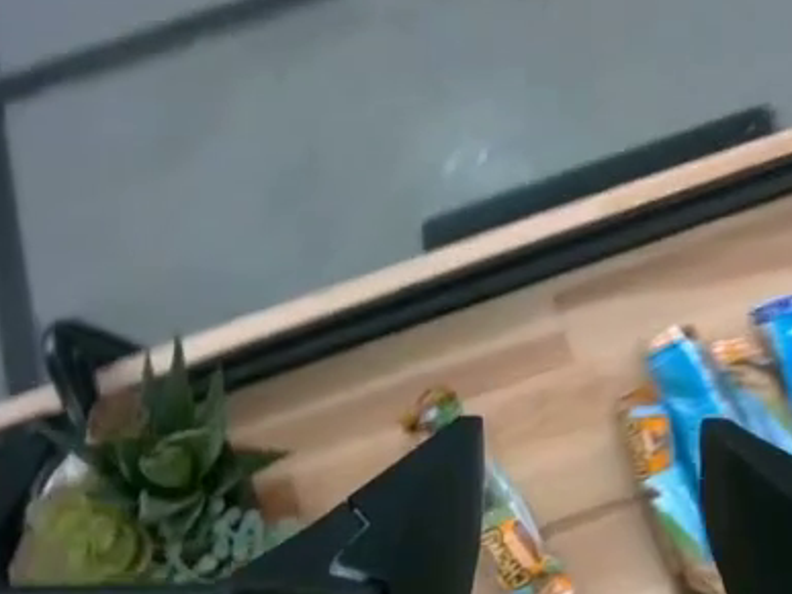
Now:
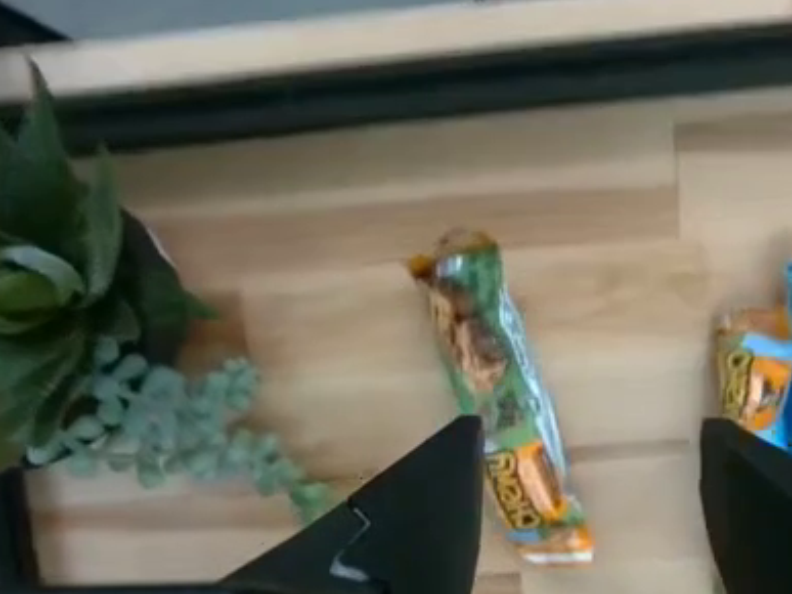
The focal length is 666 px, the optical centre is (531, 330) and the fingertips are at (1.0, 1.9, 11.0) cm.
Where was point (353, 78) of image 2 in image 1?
[348, 316]
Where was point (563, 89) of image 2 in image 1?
[479, 290]
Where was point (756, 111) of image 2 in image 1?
[601, 275]
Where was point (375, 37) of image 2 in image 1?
[359, 290]
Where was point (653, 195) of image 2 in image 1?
[551, 341]
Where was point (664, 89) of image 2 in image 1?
[542, 275]
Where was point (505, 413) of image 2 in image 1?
[487, 502]
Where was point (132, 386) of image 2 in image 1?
[233, 528]
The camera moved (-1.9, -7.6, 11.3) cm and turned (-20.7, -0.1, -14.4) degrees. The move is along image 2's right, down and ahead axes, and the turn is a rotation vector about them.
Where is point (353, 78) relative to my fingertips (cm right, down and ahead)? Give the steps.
Match in image 1: (348, 316)
Lens distortion: small
Corrected for the turn = (348, 316) rotated by (20.7, 0.1, 14.4) degrees = (375, 14)
Parallax in y = 14 - 78 = -64 px
Pixels from centre = 14 - 330 = -316 px
Depth = (focal length * move down - pixels from centre * move ahead) / parallax = (666 * (-7.6) - (-316) * 11.3) / (-64) = (-5061.6 - (-3570.8)) / (-64) = -1490.8 / (-64) = 23.3 cm
Right of the camera = (x - centre x) * depth / focal length = (353 - 531) * 23.3 / 666 = -6.2 cm
Down from the camera = (y - centre y) * depth / focal length = (78 - 330) * 23.3 / 666 = -8.8 cm
Offset = (right, down, depth) - fingertips = (-6.2, -8.8, 23.3) - (1.0, 1.9, 11.0) = (-7.2, -10.7, 12.3) cm
Would the fingertips close on that exact spot? no
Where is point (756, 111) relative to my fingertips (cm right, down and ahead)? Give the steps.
Match in image 1: (601, 275)
Lens distortion: small
Corrected for the turn = (601, 275) rotated by (20.7, 0.1, 14.4) degrees = (654, 39)
Parallax in x = 654 - 756 = -102 px
Pixels from centre = 654 - 531 = 123 px
Depth = (focal length * move right - pixels from centre * move ahead) / parallax = (666 * (-1.9) - 123 * 11.3) / (-102) = (-1265.4 - 1389.9) / (-102) = -2655.3 / (-102) = 26.0 cm
Right of the camera = (x - centre x) * depth / focal length = (756 - 531) * 26.0 / 666 = 8.8 cm
Down from the camera = (y - centre y) * depth / focal length = (111 - 330) * 26.0 / 666 = -8.5 cm
Offset = (right, down, depth) - fingertips = (8.8, -8.5, 26.0) - (1.0, 1.9, 11.0) = (7.8, -10.4, 15.0) cm
Would the fingertips close on that exact spot? no
